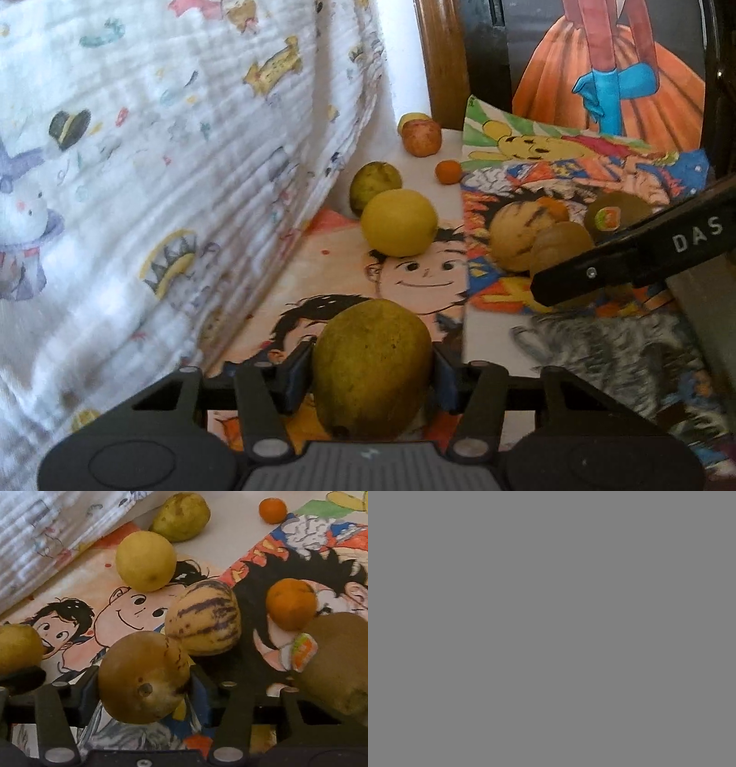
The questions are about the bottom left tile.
### For my lab report, what is the width of the striped melon at <202, 618>? Tell me briefly.
I'd say 4.9 cm.

### Let me know the depth of the striped melon at <202, 618>. Tell me briefly.
16.7 cm, roughly.

### What distance separates the kiwi at <340, 665> from the camera? Tell me briefly.
11.0 cm from the camera.

